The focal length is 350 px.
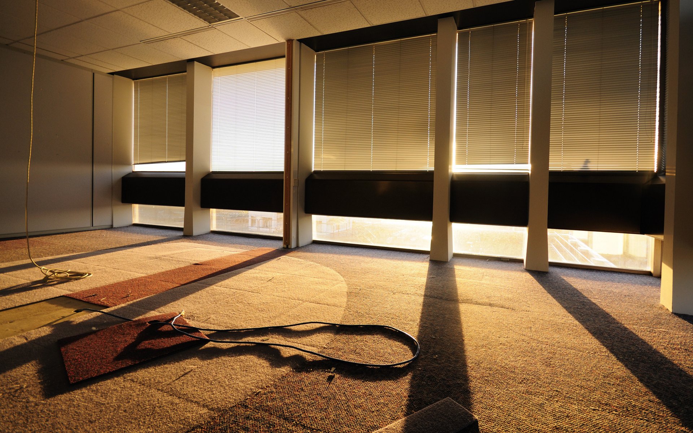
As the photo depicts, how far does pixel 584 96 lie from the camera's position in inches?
167

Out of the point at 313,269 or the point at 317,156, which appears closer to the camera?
the point at 313,269

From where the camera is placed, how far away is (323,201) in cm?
562

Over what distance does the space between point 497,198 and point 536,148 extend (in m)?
0.75

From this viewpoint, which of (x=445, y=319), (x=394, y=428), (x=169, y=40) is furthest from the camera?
(x=169, y=40)

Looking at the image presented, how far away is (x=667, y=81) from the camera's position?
2963 mm

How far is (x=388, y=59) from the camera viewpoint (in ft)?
17.2

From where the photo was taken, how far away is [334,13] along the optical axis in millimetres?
4281

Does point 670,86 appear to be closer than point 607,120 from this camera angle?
Yes

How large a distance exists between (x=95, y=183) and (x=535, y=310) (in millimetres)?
7941

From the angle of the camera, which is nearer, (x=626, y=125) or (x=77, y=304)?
(x=77, y=304)

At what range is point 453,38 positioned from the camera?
4.62m

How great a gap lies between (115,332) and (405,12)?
14.3 feet

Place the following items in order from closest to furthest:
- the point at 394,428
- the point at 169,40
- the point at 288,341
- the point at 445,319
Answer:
1. the point at 394,428
2. the point at 288,341
3. the point at 445,319
4. the point at 169,40

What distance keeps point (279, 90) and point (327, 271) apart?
369 cm

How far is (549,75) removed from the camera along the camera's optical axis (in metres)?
4.14

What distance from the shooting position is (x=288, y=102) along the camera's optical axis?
5.42 meters

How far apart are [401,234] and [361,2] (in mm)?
3177

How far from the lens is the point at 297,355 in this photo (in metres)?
1.95

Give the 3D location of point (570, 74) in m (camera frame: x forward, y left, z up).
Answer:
(4.31, -2.77, 1.76)

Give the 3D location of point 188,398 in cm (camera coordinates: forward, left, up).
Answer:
(152, 69, -80)

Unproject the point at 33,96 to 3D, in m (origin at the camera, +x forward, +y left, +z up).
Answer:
(6.05, 5.44, 2.09)

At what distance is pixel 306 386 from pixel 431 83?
4.52 meters
